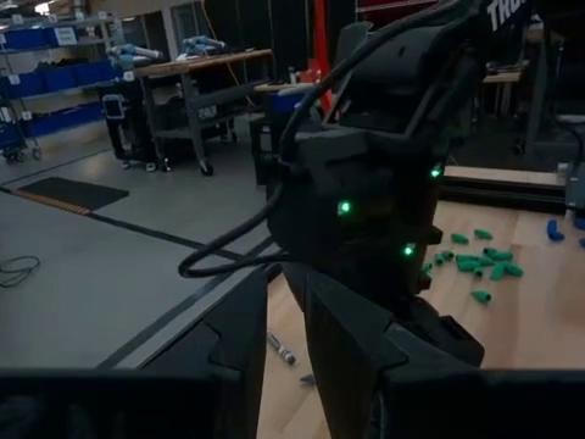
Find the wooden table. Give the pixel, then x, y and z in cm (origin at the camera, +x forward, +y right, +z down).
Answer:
(558, 318), at (42.9, 27.2, 10.2)

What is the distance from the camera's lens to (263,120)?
3.283 metres

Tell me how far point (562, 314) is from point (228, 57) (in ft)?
12.783

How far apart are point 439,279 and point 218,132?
14.453 ft

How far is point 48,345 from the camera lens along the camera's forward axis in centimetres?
173.5

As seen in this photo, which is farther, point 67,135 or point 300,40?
point 67,135

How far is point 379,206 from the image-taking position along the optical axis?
0.246m

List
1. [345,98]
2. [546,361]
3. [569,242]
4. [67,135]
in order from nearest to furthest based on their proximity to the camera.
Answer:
[345,98], [546,361], [569,242], [67,135]

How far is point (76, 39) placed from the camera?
494.0cm

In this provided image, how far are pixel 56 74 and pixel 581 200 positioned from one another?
582.8 centimetres

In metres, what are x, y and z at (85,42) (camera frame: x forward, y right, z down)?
(4.969, -2.732, -2.348)

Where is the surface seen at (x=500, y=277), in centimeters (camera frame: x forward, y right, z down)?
(49.9, 24.9, 7.0)

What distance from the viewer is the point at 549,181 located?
2.360 feet

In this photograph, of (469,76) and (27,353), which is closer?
(469,76)

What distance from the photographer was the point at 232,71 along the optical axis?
4.118m

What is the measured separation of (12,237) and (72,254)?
2.625 feet

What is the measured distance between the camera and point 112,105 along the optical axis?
4310 millimetres

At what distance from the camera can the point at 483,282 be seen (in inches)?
19.52
